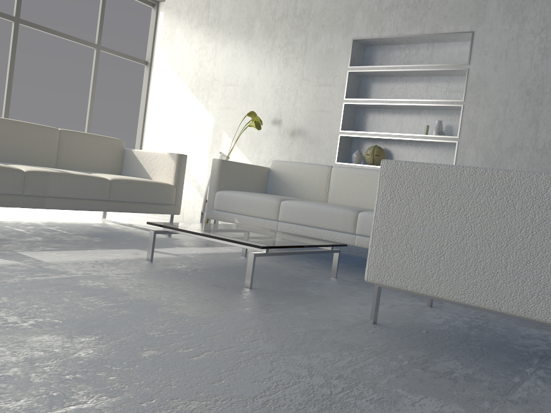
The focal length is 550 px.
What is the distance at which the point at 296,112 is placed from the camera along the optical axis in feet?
15.0

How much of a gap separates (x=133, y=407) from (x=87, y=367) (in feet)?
0.73

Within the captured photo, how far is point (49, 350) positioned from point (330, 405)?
26.2 inches

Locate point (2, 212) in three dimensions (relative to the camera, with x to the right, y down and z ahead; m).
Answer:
(-2.01, 0.04, 4.03)

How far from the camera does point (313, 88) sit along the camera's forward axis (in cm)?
449

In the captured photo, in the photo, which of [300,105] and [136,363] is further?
[300,105]

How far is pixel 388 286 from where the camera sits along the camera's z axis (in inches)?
74.9

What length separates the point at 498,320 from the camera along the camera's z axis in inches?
93.7

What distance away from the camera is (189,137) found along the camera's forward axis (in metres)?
5.28

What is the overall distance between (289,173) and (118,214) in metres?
1.78

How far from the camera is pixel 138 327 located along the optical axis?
1.56 meters

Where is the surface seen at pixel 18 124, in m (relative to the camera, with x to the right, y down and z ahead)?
(-1.66, -0.53, 3.52)

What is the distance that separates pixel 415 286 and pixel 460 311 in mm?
763

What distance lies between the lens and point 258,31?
4840 millimetres

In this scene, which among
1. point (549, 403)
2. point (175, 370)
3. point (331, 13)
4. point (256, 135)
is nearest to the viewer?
point (175, 370)

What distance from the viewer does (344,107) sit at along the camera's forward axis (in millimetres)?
4323

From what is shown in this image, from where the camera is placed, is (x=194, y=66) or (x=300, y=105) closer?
(x=300, y=105)

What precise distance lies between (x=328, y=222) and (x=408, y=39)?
66.7 inches

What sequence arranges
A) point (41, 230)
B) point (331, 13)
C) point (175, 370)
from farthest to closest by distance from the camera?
1. point (331, 13)
2. point (41, 230)
3. point (175, 370)

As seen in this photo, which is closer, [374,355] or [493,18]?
[374,355]

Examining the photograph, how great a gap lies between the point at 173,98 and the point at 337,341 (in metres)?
4.18

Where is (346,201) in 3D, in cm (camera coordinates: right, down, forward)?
(51, -4, 401)

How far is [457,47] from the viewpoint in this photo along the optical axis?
404 centimetres
